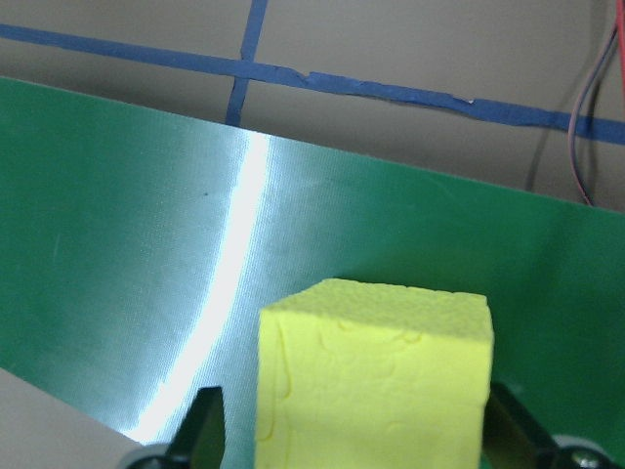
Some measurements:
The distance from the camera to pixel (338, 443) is thirteen centimetres.
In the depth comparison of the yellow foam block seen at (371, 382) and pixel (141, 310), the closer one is the yellow foam block seen at (371, 382).
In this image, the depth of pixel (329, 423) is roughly thirteen centimetres.
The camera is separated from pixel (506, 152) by twenty-two centimetres.
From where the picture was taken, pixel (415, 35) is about twenty-three centimetres away.
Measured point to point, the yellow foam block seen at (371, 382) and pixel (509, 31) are eighteen centimetres apart.
